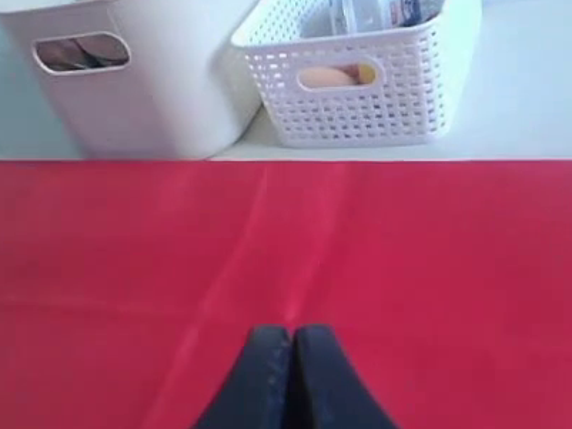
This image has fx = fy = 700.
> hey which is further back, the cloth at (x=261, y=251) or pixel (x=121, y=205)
I'd go with pixel (x=121, y=205).
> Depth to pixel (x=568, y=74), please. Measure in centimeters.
I'd estimate 50.8 cm.
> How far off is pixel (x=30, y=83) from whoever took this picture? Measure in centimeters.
The camera is 74.0 cm from pixel (x=30, y=83).
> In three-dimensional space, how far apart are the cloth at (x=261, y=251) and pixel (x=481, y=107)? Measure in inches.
I get 8.0 in.
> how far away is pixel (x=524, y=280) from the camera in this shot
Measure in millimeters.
Approximately 349 mm.
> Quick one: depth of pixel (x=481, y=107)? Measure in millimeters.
505 mm from the camera.
